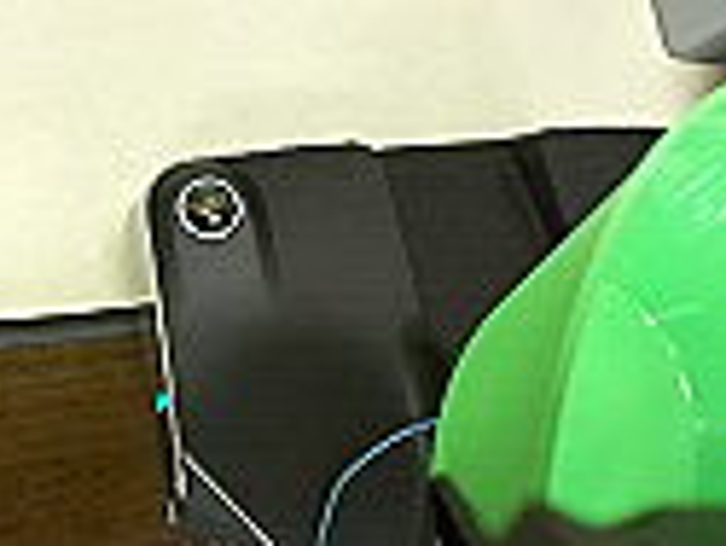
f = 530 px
Which is nearer in depth, point (55, 119) or point (444, 72)?

point (55, 119)

What's the distance to point (159, 200) from the camera position? (in centimetres)

45.4

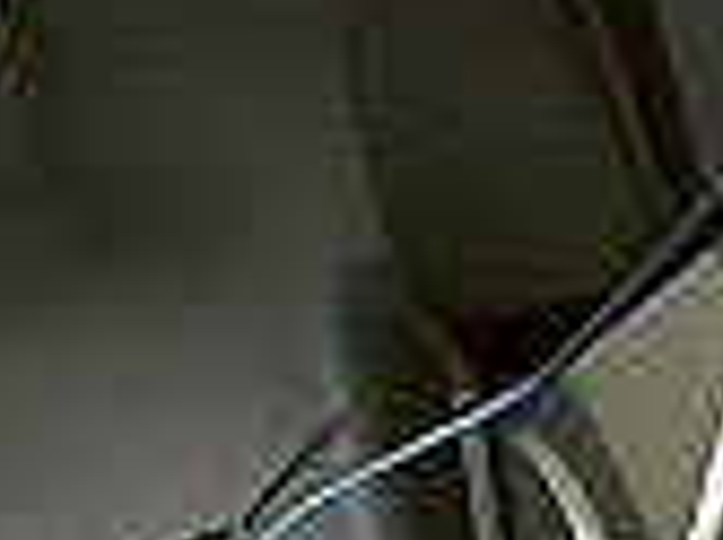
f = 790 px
What's the distance to point (39, 361) from the camera position? (in centimetres)

30.4

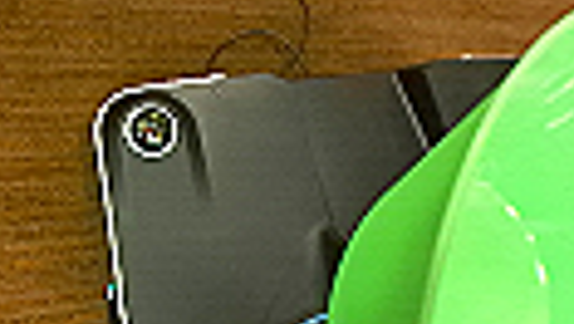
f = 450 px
What's the distance to point (522, 208) from the camera position? (in centimetres)

18.2

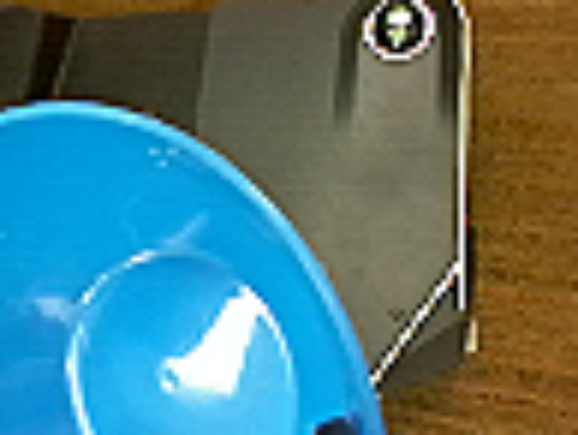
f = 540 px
What's the distance to point (527, 318) from the camera position? (in centimetres)

55.3

